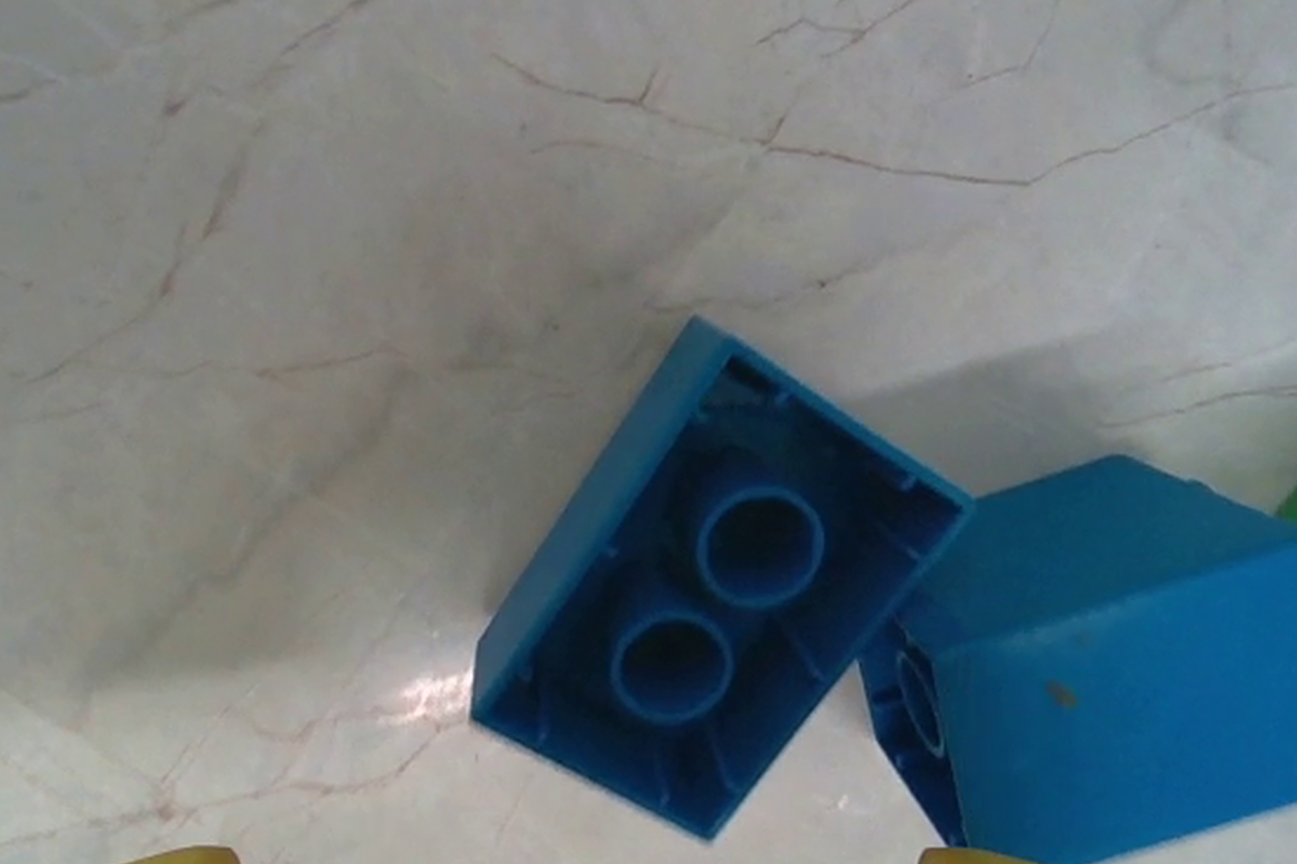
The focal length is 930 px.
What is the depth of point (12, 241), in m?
0.101
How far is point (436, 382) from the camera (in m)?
0.109
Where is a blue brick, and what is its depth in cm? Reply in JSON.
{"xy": [1100, 686], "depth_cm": 9.1}
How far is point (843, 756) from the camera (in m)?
0.130
